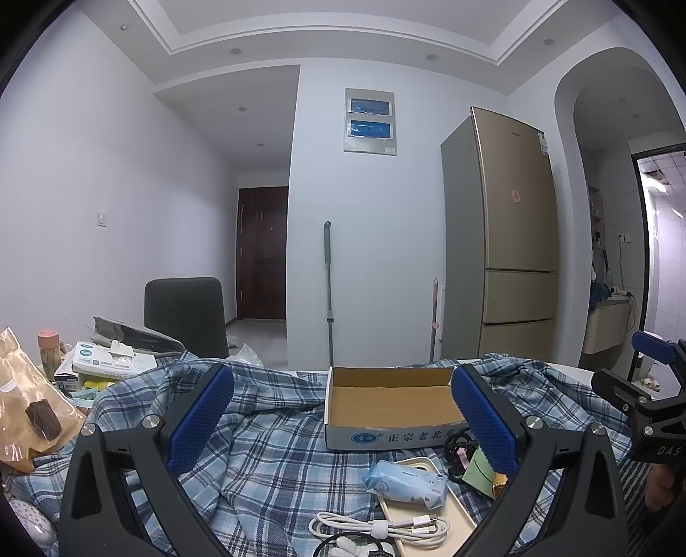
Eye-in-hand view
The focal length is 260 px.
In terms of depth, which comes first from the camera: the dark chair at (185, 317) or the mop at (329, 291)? dark chair
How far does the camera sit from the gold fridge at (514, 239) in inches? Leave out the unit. 40.6
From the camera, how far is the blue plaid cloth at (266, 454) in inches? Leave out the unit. 10.6
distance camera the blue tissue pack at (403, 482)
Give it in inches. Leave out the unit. 7.3
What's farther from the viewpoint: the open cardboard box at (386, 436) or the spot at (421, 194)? spot at (421, 194)
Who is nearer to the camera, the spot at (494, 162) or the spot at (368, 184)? spot at (494, 162)
